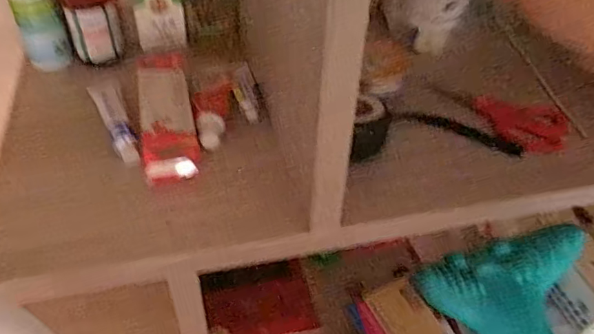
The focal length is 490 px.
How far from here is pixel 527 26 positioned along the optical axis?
38.4cm

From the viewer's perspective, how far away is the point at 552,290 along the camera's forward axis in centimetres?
64.3

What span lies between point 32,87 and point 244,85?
199 millimetres

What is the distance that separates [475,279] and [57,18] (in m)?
0.54

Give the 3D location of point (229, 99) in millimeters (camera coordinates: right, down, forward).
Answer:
(-59, -58, 424)

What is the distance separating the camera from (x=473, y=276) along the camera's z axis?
0.61m

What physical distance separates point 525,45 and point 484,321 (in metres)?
0.35

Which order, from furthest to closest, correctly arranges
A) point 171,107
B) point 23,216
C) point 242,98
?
point 242,98 > point 171,107 > point 23,216

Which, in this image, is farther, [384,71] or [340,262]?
[340,262]

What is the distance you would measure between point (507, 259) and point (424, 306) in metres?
0.12

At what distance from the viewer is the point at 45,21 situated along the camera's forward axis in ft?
1.46

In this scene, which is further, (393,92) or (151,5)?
(151,5)

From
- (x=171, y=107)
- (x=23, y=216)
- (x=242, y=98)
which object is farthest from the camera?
(x=242, y=98)

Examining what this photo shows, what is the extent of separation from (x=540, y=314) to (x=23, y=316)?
587 millimetres

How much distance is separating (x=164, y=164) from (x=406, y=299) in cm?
38.2

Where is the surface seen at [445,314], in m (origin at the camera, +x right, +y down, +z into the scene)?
(0.181, 0.182, 0.612)

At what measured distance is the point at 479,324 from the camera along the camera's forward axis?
59.8 cm

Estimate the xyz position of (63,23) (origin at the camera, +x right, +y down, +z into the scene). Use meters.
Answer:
(-0.223, -0.136, 0.457)

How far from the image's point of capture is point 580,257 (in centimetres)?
62.8

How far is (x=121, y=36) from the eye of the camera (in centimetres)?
48.7

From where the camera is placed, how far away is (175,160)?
13.64 inches

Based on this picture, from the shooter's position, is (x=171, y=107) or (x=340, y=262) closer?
(x=171, y=107)

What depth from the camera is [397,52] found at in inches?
17.22
